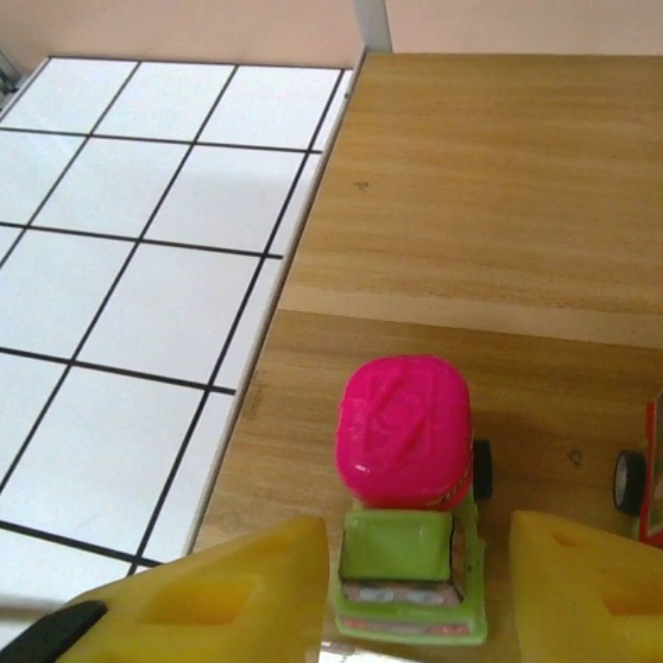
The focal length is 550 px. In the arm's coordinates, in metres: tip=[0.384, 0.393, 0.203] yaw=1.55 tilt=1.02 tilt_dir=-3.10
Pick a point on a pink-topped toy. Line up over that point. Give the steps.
Pink-topped toy: pixel (402, 431)
Where the gripper would land: (416, 544)
Error right in the image ≈ -0.001 m
Error up in the image ≈ 0.017 m
Image right, in the arm's axes = (cos(yaw), sin(yaw)) = (cos(1.55), sin(1.55)) = (0.021, 1.000)
Image up, in the arm's axes = (-sin(yaw), cos(yaw)) = (-1.000, 0.021)
Move = error right × image right + error up × image up = -0.001 × (0.021, 1.000) + 0.017 × (-1.000, 0.021) = (-0.017, -0.001) m
Goal = tip + move = (0.384, 0.393) + (-0.017, -0.001) = (0.367, 0.392) m
Distance to move = √((-0.017)² + (-0.001)²) = 0.017 m
Lined up to begin with (within 0.02 m)? 0.017 < 0.02, so yes
